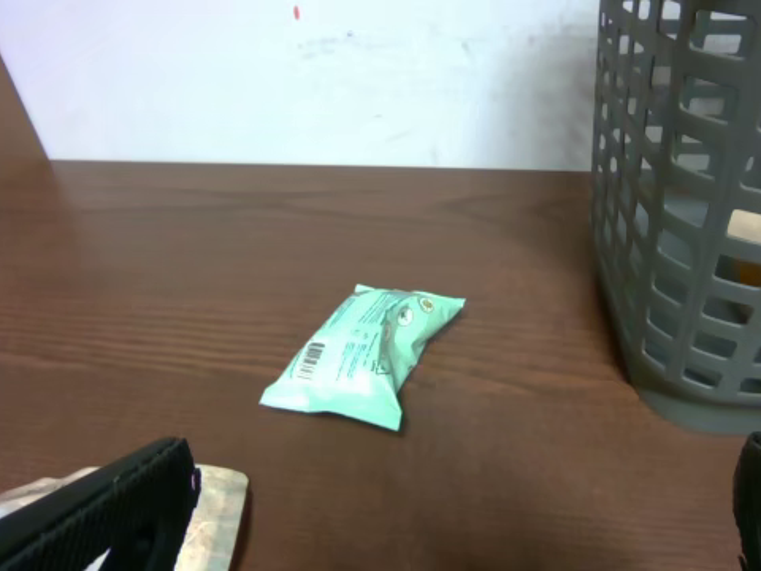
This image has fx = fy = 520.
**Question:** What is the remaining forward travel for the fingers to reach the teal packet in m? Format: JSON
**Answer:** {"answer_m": 0.170}

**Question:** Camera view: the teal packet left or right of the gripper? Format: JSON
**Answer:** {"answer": "left"}

